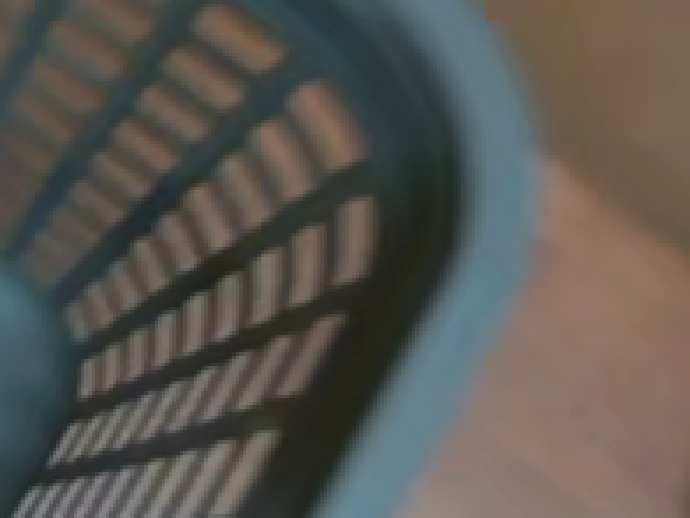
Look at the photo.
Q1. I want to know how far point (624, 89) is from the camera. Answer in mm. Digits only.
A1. 652

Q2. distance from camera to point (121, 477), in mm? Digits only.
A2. 360

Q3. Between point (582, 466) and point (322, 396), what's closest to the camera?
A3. point (322, 396)

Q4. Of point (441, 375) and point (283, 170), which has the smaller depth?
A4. point (441, 375)

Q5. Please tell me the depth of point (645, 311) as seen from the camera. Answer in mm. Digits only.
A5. 682

